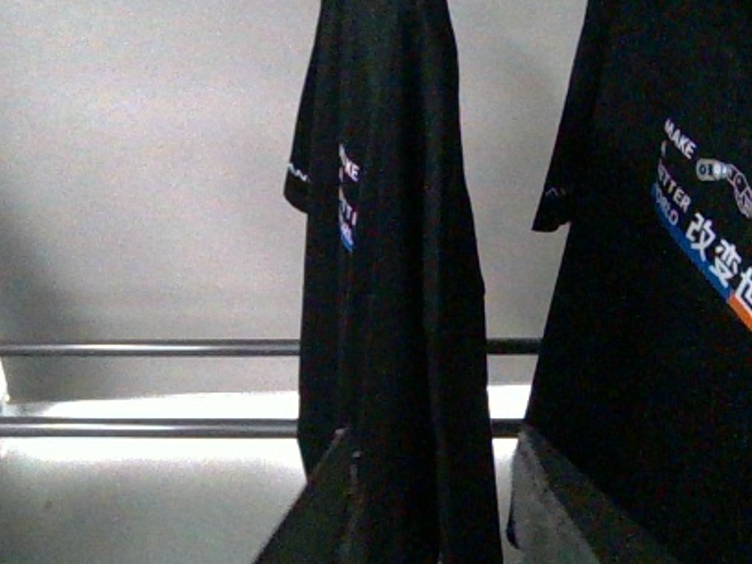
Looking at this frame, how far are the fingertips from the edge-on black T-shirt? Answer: 9.4 inches.
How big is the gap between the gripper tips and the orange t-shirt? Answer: I can't find the orange t-shirt in this picture.
